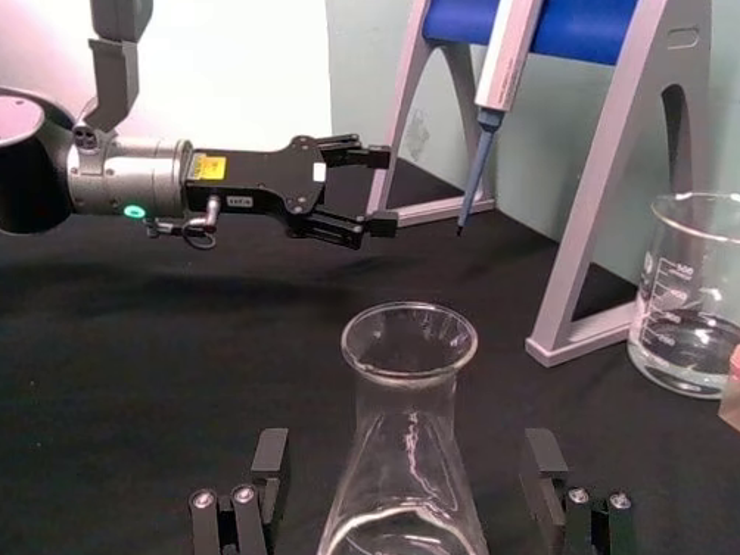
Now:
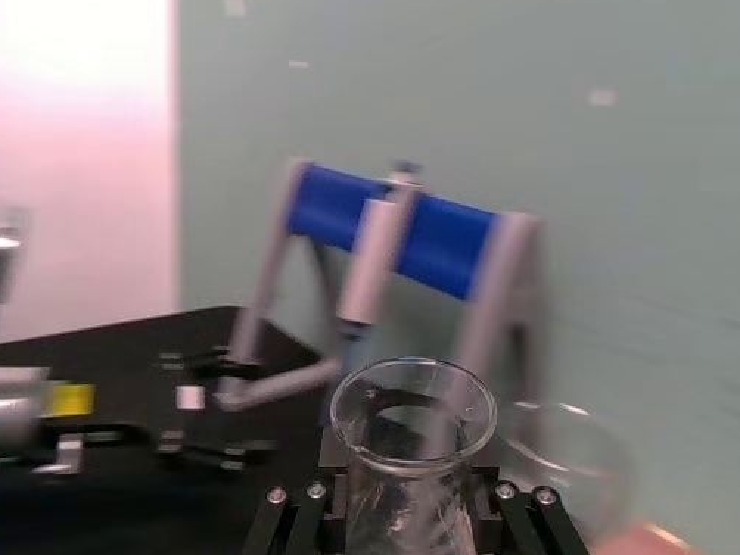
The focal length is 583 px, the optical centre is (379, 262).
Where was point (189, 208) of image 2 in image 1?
[337, 64]
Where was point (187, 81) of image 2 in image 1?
out of view
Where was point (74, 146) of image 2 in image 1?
[228, 5]
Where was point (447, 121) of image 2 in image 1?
out of view
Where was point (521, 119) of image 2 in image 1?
out of view
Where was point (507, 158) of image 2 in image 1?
out of view
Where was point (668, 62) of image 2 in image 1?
out of view
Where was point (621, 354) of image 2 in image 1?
out of view
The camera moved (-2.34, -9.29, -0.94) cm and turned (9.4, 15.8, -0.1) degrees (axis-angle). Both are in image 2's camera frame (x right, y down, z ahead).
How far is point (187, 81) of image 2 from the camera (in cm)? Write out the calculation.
In image 1: out of view, so can't triangulate
Depth ~ 100.0 cm
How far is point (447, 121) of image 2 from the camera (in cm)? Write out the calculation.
In image 1: out of view, so can't triangulate
Depth ~ 56.2 cm
